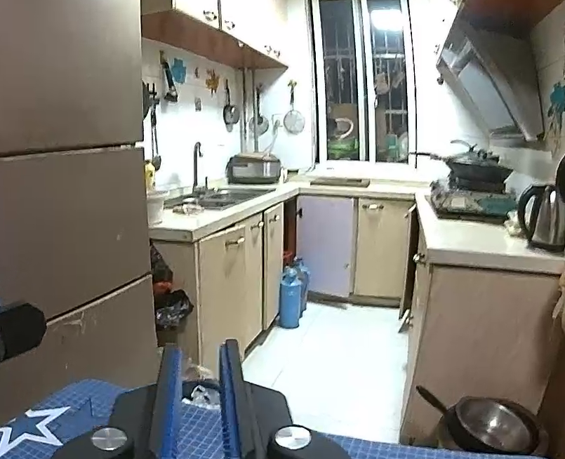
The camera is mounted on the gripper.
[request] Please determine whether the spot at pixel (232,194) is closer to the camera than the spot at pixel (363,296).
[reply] Yes.
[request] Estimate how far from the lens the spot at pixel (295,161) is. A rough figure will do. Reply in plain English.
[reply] About 3.3 metres.
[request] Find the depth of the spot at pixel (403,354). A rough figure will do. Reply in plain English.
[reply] Looks like 2.2 metres.
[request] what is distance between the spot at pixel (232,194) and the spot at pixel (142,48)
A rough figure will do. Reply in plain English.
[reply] I get 1.0 metres.
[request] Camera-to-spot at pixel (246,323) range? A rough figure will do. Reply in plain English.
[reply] 2.1 metres, roughly.
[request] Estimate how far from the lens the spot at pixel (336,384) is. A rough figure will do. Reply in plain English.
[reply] About 2.0 metres from the camera.
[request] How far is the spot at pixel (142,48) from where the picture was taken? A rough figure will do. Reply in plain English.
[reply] About 2.0 metres from the camera.
